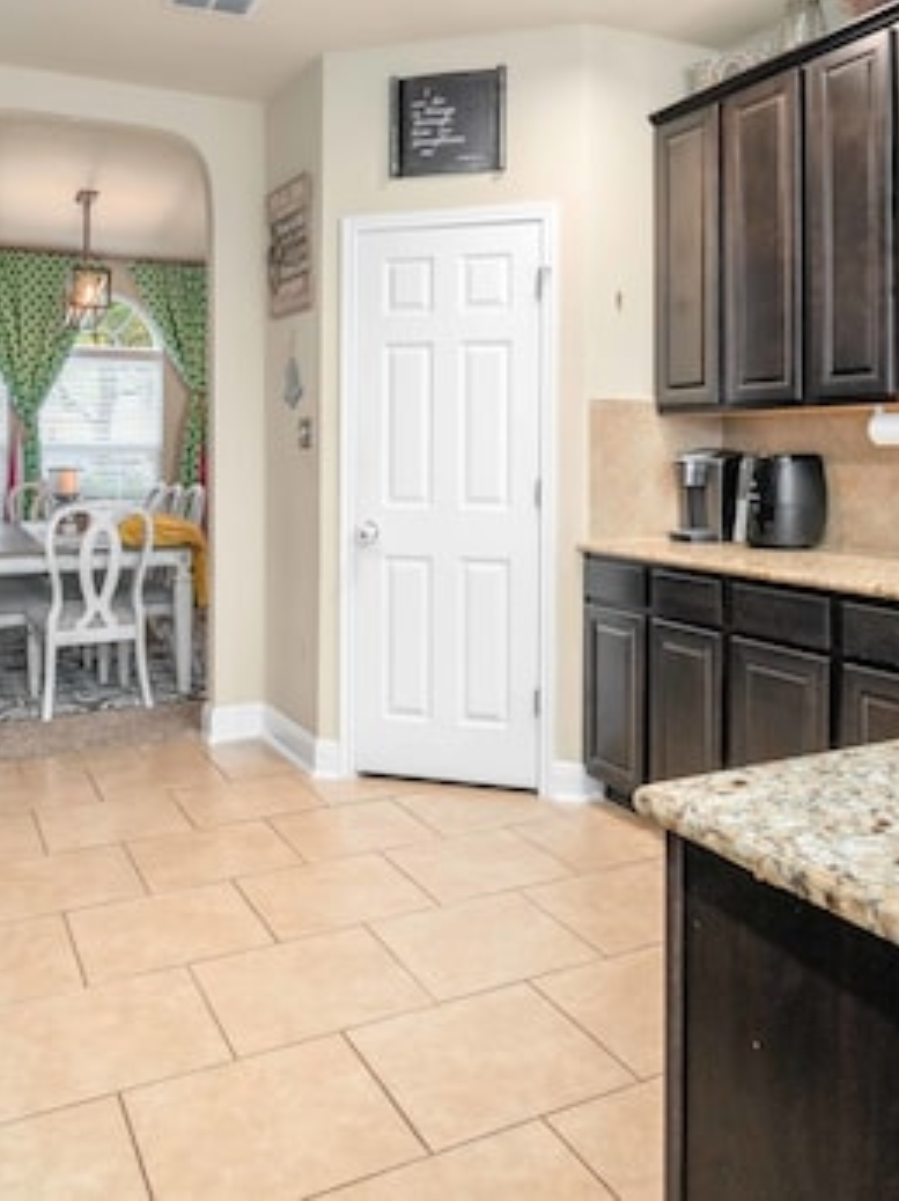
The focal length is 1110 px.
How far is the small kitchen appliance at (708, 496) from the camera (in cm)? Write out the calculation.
Edge pixels: (707, 448), (707, 542)
Real size: about 31.7 cm
Size in pixels = 542 - 448 = 94 px
Depth = focal length * real size / size in pixels = 1110 * 31.7 / 94 = 374.3 cm
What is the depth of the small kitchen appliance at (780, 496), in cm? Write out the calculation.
Edge pixels: (787, 452), (786, 550)
Real size: about 31.3 cm
Size in pixels = sqrt((787 - 786)^2 + (550 - 452)^2) = 98 px
Depth = focal length * real size / size in pixels = 1110 * 31.3 / 98 = 354.5 cm
